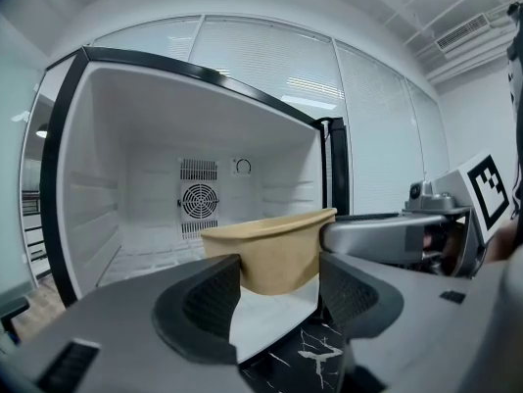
> Could a parallel gripper set to 0.2 m close around the round fan grille?
yes
> How much distance separates the camera from the mini fridge? Use metres. Leave out the unit.
0.271
> Looking at this photo, what's the depth of the round fan grille? Use metres. Leave out the unit.
0.317
